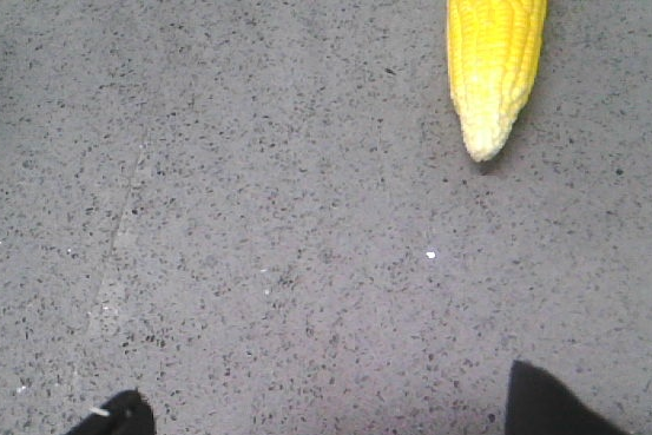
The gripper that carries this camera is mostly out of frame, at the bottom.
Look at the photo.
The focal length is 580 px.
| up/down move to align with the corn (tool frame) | 78 millimeters up |
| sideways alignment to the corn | 75 millimeters to the right |
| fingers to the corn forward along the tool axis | 198 millimeters |
